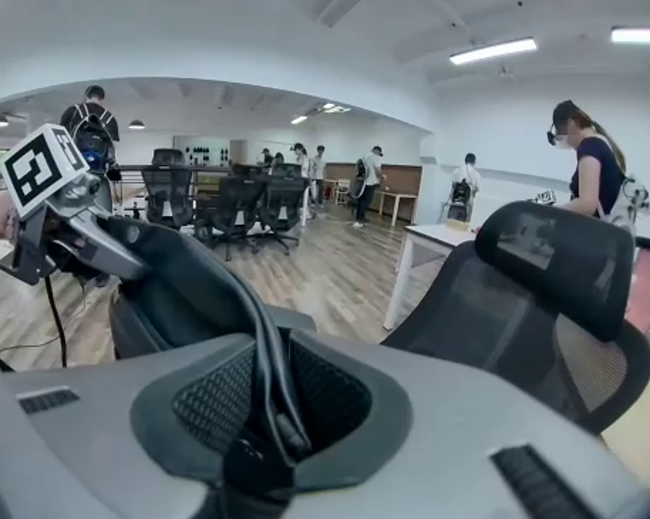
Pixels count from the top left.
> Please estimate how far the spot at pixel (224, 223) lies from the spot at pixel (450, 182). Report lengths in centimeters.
444.6 centimeters
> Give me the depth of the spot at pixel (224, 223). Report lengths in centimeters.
203.2 centimeters
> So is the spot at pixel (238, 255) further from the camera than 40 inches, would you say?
yes
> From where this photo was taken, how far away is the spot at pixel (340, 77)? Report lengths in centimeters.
269.1 centimeters
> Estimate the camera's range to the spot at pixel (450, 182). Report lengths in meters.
4.165 meters
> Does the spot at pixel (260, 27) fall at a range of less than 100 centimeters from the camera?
no
